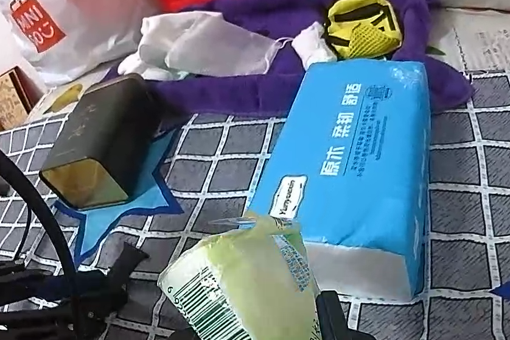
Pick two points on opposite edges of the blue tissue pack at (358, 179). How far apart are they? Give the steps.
Real span: about 9.2 cm
Opposite edges: (262, 175), (428, 182)
Span in the image = sqrt((428 - 262)^2 + (182 - 175)^2) = 166 px
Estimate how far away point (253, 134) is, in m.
0.324
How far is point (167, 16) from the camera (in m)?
0.374
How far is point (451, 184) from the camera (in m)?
0.233
